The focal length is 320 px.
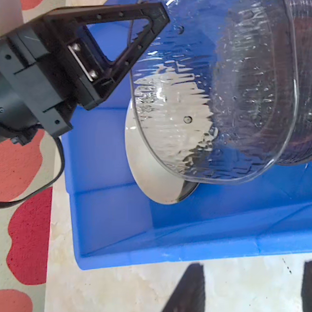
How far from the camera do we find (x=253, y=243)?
8.32 inches

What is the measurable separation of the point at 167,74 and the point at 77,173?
0.650 feet

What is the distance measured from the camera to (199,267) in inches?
3.77

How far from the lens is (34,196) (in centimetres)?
76.5

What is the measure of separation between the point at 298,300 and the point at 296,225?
5.10 inches

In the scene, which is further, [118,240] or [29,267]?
[29,267]

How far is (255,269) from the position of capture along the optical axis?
0.332 metres

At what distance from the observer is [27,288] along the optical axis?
798 mm

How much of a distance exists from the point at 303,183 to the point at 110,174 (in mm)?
243

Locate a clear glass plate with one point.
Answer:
[215, 62]

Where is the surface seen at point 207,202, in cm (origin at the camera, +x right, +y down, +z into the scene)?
(6.1, 4.8, 37.5)

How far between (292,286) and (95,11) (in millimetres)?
277

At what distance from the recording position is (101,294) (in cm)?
57.2

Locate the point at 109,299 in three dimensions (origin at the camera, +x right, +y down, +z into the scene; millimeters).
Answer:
(-57, 193, 554)

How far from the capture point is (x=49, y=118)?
23.2 centimetres

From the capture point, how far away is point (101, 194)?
1.385 feet
